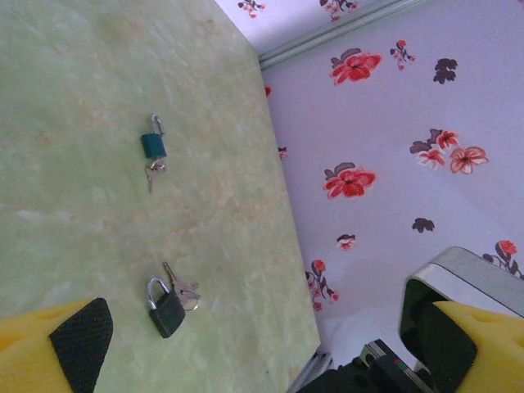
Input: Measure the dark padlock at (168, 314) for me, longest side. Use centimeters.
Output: close to 5.0 cm
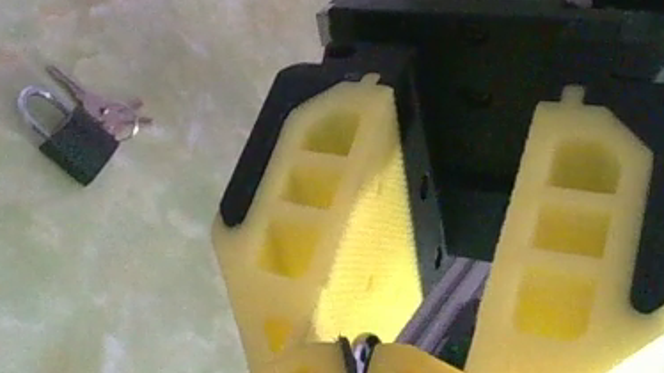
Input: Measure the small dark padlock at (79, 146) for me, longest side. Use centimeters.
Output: close to 5.1 cm
